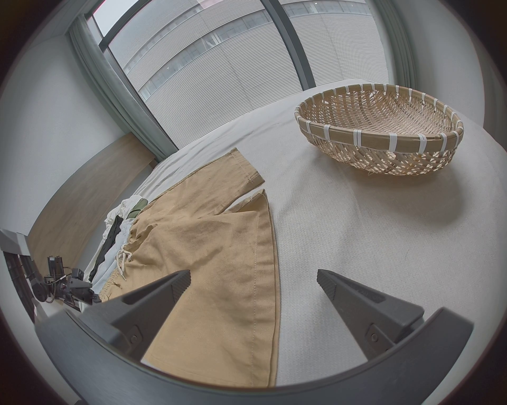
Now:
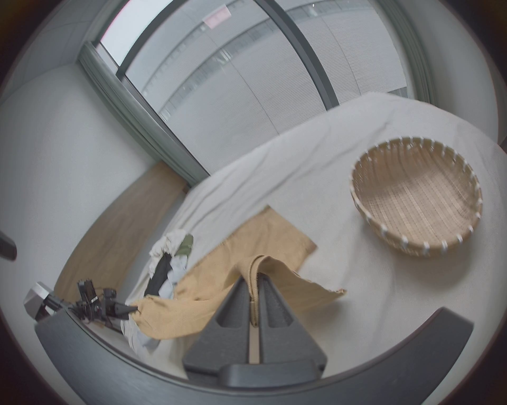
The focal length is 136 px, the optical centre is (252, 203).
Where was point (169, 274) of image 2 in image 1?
[117, 236]
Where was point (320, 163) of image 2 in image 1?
[280, 122]
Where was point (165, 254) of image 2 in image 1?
[117, 217]
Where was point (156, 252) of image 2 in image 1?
[111, 218]
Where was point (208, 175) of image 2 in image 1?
[178, 150]
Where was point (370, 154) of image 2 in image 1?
[327, 97]
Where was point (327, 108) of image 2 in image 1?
[304, 91]
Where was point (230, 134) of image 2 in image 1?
[203, 108]
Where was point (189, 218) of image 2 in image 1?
[149, 187]
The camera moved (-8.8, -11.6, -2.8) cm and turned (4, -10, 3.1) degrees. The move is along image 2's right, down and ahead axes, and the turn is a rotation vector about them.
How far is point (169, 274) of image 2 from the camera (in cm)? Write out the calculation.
Match in image 1: (117, 236)
Lens distortion: too large to triangulate
Depth ≈ 48.4 cm
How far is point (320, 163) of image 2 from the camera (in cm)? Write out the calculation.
Match in image 1: (280, 122)
Lens distortion: too large to triangulate
Depth ≈ 46.3 cm
